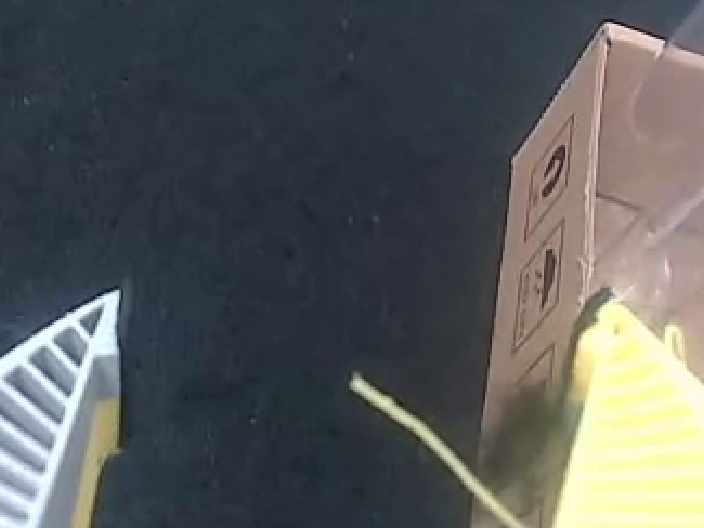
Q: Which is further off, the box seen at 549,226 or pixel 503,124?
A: pixel 503,124
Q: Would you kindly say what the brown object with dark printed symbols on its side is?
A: It is a cardboard box.
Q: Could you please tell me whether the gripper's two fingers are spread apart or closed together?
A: The two fingers are spread apart.
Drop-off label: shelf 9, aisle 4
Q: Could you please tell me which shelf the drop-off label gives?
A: Shelf 9
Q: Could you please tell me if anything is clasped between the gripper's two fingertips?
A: No, nothing is clasped between the two fingertips.
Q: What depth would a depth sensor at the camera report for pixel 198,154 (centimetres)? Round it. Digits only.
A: 24
